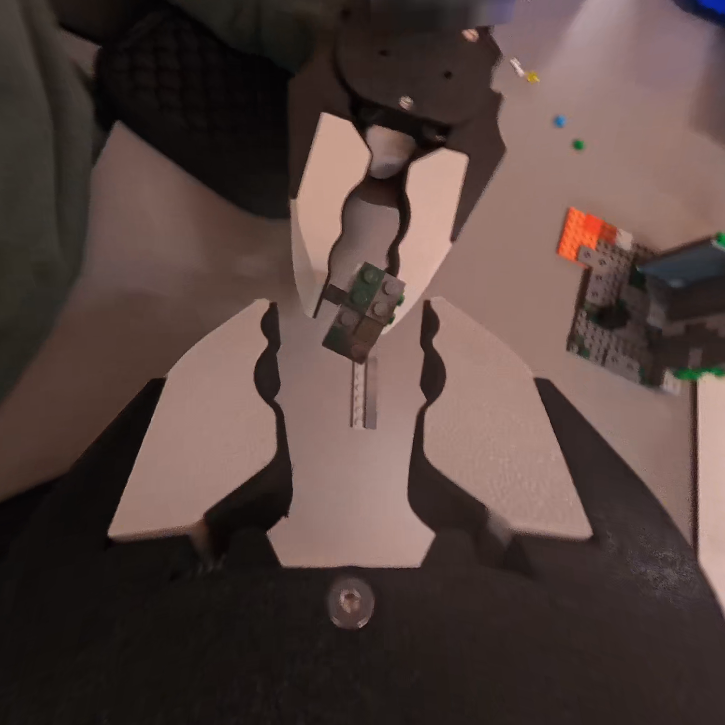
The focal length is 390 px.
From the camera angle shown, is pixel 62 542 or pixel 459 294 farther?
pixel 459 294

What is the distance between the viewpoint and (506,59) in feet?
1.147

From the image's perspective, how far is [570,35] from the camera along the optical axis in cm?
37.1

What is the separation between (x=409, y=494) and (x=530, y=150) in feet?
1.218

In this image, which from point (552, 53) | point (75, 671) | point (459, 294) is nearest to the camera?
point (75, 671)

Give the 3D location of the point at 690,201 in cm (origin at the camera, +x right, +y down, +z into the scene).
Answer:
(32.5, -16.1, 38.5)

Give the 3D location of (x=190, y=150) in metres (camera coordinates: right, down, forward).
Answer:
(-0.119, -0.147, 0.254)

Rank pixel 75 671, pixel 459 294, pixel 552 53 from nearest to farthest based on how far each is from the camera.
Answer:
pixel 75 671
pixel 459 294
pixel 552 53

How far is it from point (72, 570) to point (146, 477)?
1.6 centimetres

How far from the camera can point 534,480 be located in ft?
0.236

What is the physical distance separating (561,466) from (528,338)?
271mm

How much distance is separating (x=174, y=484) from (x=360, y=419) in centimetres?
21.3

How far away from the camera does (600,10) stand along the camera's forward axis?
38.5 cm

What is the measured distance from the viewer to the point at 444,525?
0.075 metres

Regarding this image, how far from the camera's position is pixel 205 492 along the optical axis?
0.223ft

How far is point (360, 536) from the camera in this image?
0.275 m

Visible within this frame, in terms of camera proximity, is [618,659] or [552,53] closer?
[618,659]

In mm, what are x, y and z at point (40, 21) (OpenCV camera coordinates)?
(-193, -203, 209)

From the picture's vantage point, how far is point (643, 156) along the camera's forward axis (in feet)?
1.235

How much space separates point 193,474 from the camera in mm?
71

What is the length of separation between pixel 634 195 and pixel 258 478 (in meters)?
0.447

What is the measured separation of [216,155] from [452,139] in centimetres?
17.0
